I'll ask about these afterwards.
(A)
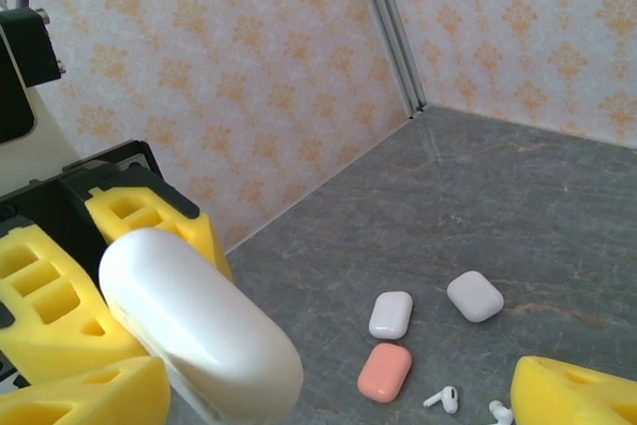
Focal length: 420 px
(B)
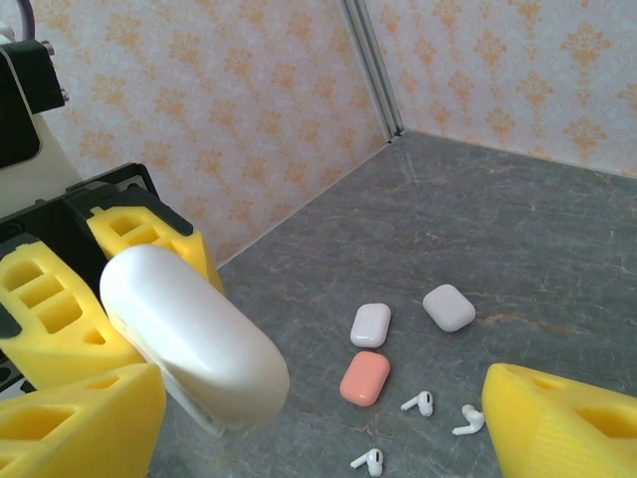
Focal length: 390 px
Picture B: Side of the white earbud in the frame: right.
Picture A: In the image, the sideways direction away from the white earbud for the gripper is left.
